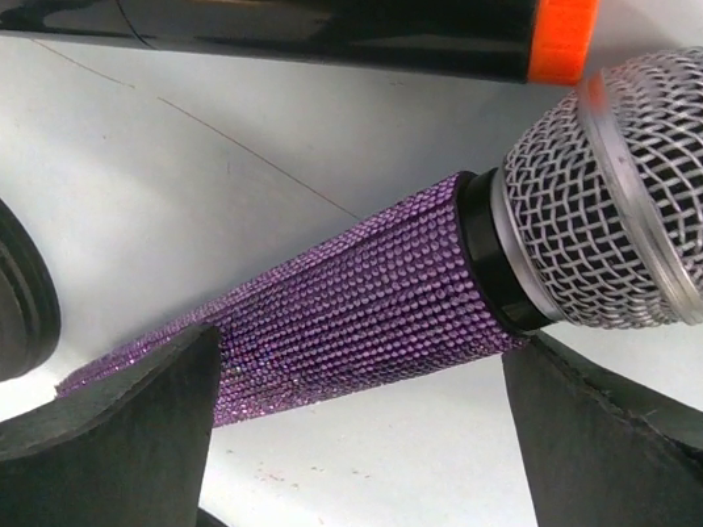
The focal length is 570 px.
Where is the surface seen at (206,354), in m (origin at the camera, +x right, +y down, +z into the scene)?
(-0.034, 0.021, 0.132)

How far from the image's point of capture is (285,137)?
0.16 m

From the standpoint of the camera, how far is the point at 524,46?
9.5cm

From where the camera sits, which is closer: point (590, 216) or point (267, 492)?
point (590, 216)

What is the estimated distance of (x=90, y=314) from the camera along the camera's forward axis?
229 millimetres

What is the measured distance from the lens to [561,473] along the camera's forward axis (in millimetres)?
107

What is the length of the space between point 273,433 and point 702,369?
0.15m

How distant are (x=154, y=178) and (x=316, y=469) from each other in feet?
0.41

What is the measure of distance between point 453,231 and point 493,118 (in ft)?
0.14

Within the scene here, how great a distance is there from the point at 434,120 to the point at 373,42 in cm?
3.8

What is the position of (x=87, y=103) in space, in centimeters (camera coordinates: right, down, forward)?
(-8.3, -5.0, 18.0)

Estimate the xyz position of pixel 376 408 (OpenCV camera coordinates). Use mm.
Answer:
(9, 50, 194)

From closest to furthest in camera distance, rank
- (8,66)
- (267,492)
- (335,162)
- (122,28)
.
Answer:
(122,28)
(335,162)
(8,66)
(267,492)

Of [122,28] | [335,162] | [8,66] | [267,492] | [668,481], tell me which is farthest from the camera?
[267,492]

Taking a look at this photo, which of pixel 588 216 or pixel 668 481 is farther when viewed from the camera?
pixel 588 216

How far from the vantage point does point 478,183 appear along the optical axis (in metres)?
0.11

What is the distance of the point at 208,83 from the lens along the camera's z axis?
0.16m

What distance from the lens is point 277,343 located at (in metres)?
0.14

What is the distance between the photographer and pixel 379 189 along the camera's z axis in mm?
156

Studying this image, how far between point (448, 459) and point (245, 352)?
3.41 inches

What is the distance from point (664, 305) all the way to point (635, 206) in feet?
0.06

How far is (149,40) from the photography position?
0.433 feet

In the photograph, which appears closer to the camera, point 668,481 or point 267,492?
point 668,481
